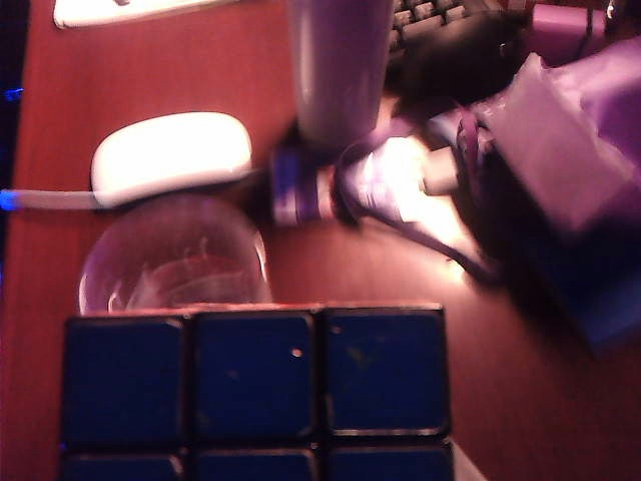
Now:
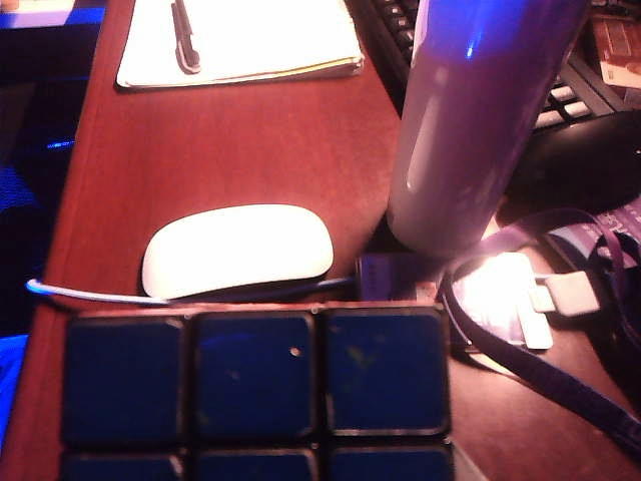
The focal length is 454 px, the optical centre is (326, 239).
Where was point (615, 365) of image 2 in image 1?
[468, 215]
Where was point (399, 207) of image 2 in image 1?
[302, 108]
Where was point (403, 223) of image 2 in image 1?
[306, 121]
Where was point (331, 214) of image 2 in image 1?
[251, 119]
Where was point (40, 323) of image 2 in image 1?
[14, 220]
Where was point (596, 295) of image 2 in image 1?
[457, 164]
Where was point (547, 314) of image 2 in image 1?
[420, 183]
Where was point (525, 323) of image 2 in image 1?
[401, 190]
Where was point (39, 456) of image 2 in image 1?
[26, 311]
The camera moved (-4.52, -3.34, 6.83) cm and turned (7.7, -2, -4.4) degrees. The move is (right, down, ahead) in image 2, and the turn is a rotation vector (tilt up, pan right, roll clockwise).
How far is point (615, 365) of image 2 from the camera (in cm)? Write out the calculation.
Match in image 1: (468, 215)
Lens distortion: small
Corrected for the turn = (468, 215) rotated by (-7.7, 2, 4.4) degrees = (485, 288)
Disparity in x = 485 − 615 = -130 px
Pixels from centre = 485 − 326 = 159 px
Depth = (focal length × move right − pixels from centre × move ahead) ÷ disparity = (454 × (-4.52) − 159 × 6.83) ÷ (-130) = (-2052.08 − 1085.97) ÷ (-130) = -3138.05 ÷ (-130) = 24.1 cm
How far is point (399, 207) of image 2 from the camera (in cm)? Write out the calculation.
Match in image 1: (302, 108)
Lens distortion: small
Corrected for the turn = (302, 108) rotated by (-7.7, 2, 4.4) degrees = (326, 171)
Disparity in x = 326 − 399 = -73 px
Pixels from centre = 326 − 326 = 0 px
Depth = (focal length × move right − pixels from centre × move ahead) ÷ disparity = (454 × (-4.52) − 0 × 6.83) ÷ (-73) = (-2052.08 − 0) ÷ (-73) = -2052.08 ÷ (-73) = 28.1 cm
